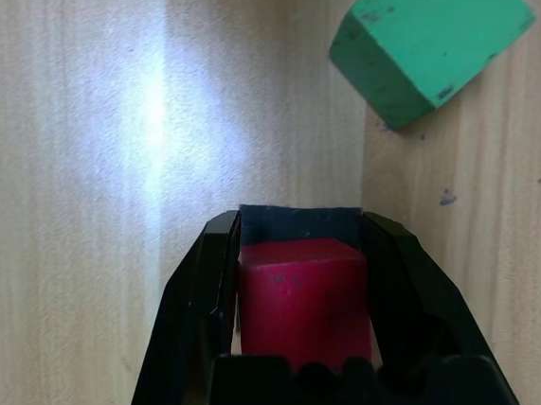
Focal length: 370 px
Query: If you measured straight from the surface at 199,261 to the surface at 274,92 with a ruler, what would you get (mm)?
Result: about 79 mm
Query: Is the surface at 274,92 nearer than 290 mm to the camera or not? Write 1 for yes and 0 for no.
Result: 1
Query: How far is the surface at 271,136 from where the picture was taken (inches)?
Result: about 5.8 in
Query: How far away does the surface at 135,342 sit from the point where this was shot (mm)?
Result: about 151 mm
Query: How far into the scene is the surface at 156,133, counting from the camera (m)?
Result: about 0.147 m
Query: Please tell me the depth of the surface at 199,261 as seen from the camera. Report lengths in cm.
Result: about 9.5 cm
